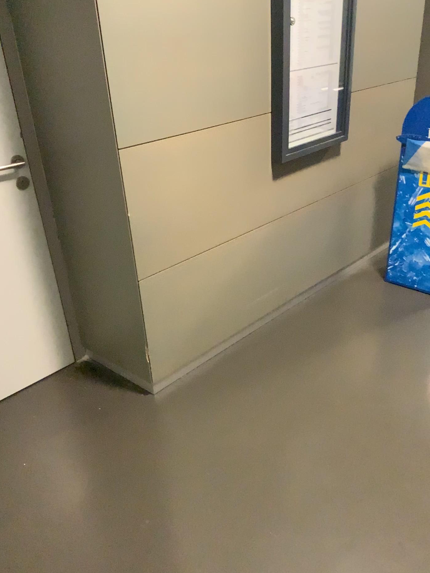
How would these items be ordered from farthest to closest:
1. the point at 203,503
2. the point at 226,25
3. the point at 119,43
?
the point at 226,25
the point at 203,503
the point at 119,43

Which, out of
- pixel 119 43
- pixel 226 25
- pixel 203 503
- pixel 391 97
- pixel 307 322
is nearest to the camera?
pixel 119 43

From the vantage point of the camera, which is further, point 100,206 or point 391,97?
point 391,97

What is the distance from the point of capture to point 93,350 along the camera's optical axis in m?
2.41

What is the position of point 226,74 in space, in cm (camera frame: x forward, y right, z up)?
(192, 4, 83)

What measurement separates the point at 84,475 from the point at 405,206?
6.85 feet

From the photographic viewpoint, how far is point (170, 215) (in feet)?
6.38

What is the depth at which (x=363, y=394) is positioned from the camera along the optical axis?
213 cm

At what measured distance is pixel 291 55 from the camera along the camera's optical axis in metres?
2.13

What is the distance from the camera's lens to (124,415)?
2103 millimetres

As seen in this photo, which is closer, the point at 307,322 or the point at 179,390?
the point at 179,390

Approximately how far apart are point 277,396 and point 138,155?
1160 millimetres

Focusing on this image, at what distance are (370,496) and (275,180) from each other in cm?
139

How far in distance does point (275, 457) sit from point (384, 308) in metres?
1.24

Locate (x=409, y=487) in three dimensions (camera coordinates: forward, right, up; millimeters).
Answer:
(1707, 666, -687)

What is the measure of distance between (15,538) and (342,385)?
4.56 feet

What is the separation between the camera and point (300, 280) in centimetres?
277

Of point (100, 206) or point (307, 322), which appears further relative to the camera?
point (307, 322)

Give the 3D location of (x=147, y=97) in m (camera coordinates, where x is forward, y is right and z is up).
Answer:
(1.70, -0.23, 0.65)

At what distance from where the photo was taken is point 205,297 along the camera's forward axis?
7.38 feet

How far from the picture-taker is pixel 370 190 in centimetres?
299

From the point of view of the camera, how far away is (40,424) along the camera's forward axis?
2074 mm

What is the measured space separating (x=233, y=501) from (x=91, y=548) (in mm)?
476
